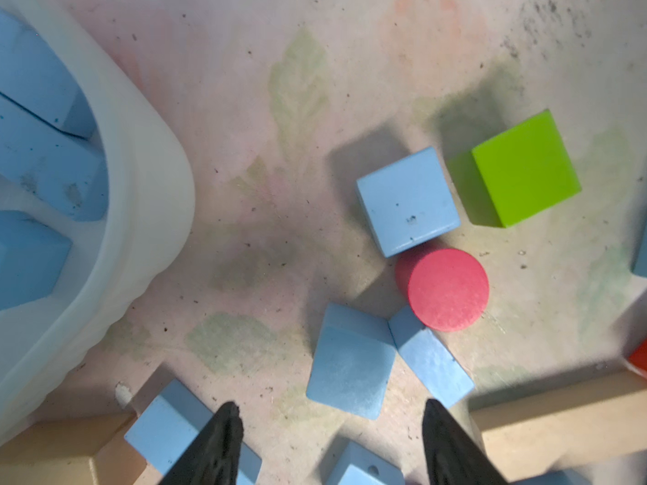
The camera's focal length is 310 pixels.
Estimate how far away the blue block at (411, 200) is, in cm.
11.2
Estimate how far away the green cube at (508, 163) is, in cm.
10.3
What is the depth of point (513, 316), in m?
0.139
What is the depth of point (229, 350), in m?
0.148
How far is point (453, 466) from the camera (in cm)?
6.8
